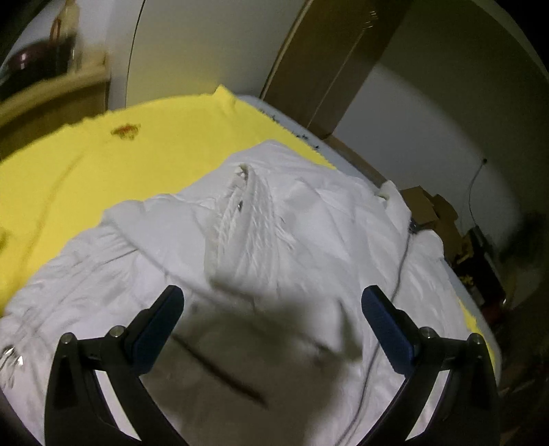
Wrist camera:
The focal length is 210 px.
**Estimate the camera's range to the point at 153,92. In centimeters, please. Answer in a sentence.**
Relative to the camera, the point at 153,92 sits at a depth of 37.9 cm.

**Estimate the camera's range to the yellow sheet at 144,165. In centimeters, please. Answer in a sentence.**
Relative to the camera, the yellow sheet at 144,165 sits at a depth of 25.8 cm.

**Estimate the camera's range to the ribbed cuff at 240,213. In centimeters, please. Answer in a sentence.**
Relative to the camera, the ribbed cuff at 240,213 sits at a depth of 20.1 cm.

**Estimate the camera's range to the brown wardrobe at 326,69. In centimeters, please. Answer in a sentence.**
Relative to the camera, the brown wardrobe at 326,69 sits at a depth of 89.3 cm.

